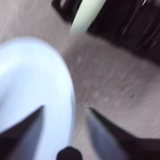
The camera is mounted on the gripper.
The green plate at (x=86, y=15): offset from the fingertips, in the hand frame?
A. right 29 mm / up 81 mm / forward 132 mm B. left 29 mm / down 81 mm / forward 132 mm C. right 29 mm / down 81 mm / forward 132 mm D. left 29 mm / up 81 mm / forward 132 mm
-> A. right 29 mm / up 81 mm / forward 132 mm
Relative to the gripper's current aim, how far over and up or down is the rack at (x=144, y=30)?
A. right 163 mm / up 54 mm B. right 163 mm / down 54 mm C. left 163 mm / up 54 mm D. left 163 mm / down 54 mm
-> A. right 163 mm / up 54 mm
how far forward along the gripper's axis is the rack at (x=144, y=30) relative to the finger tips
A. 1024 mm B. 611 mm C. 217 mm D. 364 mm
-> C. 217 mm
